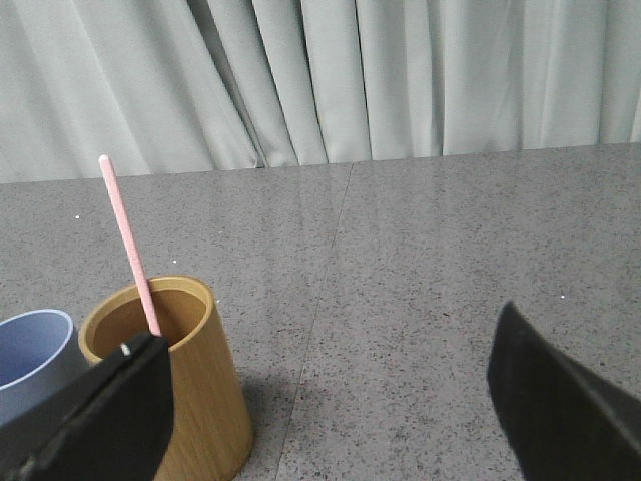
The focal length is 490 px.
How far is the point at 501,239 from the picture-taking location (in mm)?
546

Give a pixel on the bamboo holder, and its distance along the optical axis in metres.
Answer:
[207, 401], 0.302 metres

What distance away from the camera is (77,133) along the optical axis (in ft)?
2.790

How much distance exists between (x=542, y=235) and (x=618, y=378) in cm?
20.0

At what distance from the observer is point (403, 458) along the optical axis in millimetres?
343

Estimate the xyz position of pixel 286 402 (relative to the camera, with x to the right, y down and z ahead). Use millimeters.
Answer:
(-24, 139, 398)

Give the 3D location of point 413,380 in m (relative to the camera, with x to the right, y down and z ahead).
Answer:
(0.077, 0.122, 0.399)

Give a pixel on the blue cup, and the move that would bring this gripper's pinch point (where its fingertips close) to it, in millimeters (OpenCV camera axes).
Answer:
(31,359), offset (-220, 67, 261)

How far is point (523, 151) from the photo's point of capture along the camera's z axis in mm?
728

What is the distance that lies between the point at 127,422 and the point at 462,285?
436 mm

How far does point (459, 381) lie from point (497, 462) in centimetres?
7.0

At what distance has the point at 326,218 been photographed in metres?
0.641

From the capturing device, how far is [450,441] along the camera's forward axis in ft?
1.145

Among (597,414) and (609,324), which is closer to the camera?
(597,414)

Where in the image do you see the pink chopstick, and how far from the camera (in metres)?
[128, 245], 0.292 metres

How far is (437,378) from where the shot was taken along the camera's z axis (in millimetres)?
397

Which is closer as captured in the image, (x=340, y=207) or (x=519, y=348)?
(x=519, y=348)

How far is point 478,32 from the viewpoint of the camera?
666 mm

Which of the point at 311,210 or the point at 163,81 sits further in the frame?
the point at 163,81
